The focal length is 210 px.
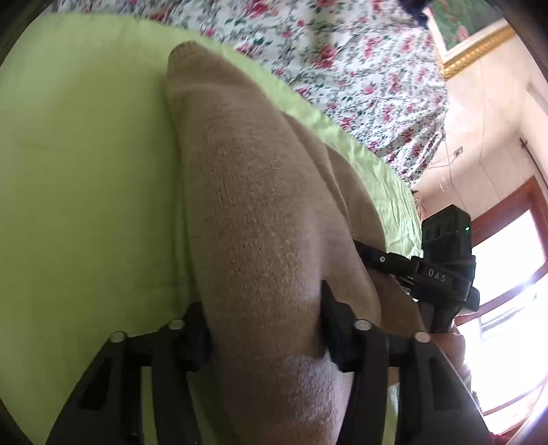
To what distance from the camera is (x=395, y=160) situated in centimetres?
58.1

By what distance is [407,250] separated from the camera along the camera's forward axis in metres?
0.413

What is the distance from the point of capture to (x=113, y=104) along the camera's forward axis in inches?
4.02

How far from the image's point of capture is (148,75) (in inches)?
4.93

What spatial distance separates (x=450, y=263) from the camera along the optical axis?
6.50 inches

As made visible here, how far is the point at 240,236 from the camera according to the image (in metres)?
0.090

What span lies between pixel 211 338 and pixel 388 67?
0.514 meters

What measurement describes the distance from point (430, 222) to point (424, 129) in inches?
20.86

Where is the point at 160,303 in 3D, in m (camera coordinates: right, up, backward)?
(-0.057, -0.038, -0.095)

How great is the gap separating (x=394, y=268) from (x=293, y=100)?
0.938ft

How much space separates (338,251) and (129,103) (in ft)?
0.603

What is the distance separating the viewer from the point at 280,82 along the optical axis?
283mm

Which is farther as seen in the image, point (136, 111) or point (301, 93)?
point (301, 93)

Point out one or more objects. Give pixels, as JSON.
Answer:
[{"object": "tan knit garment", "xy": [260, 212]}]

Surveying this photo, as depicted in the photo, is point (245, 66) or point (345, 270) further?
point (245, 66)

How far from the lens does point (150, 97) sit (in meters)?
0.125

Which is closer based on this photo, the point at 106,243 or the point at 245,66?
the point at 106,243

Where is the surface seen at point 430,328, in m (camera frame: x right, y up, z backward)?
(0.161, -0.099, -0.148)
